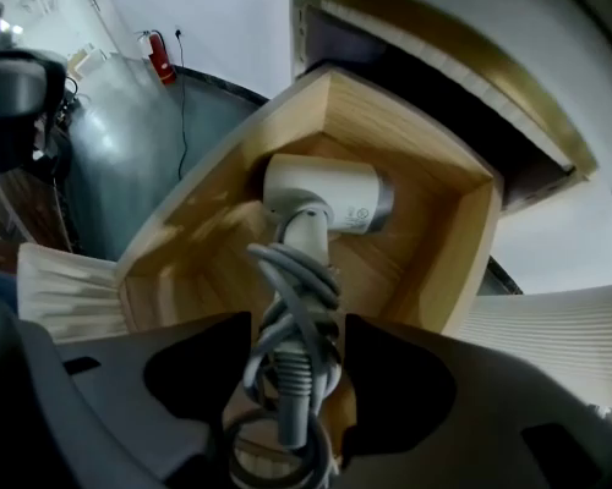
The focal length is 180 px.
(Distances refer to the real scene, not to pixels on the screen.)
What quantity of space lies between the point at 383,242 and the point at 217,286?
0.660ft

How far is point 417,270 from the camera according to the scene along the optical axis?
0.18 meters

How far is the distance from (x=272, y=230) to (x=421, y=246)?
17.9 centimetres

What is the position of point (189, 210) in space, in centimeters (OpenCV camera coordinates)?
(-9.0, -2.5, 12.6)

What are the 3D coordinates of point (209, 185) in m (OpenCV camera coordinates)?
(-0.074, -0.045, 0.128)

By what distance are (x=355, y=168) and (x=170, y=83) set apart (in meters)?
1.77

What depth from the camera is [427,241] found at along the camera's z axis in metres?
0.19

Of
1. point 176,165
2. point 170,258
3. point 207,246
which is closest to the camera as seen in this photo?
point 170,258

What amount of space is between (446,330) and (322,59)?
10.34 inches

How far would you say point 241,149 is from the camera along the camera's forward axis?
130 mm

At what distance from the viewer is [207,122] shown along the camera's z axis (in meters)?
0.85

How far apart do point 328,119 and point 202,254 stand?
8.69 inches

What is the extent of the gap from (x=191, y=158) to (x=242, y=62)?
55.9 centimetres

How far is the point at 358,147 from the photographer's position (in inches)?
8.48

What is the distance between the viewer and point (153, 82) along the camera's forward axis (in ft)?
3.05

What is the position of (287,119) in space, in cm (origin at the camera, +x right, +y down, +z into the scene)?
(-1.7, -11.5, 14.7)

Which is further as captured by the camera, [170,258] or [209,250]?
[209,250]

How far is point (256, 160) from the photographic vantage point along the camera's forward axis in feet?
0.51

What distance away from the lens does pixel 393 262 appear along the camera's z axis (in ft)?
0.68

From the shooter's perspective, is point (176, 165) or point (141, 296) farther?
point (176, 165)

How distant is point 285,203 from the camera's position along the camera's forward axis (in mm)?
144

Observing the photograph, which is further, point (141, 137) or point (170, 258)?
point (141, 137)

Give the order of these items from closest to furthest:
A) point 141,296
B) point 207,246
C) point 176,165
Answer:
point 141,296
point 207,246
point 176,165
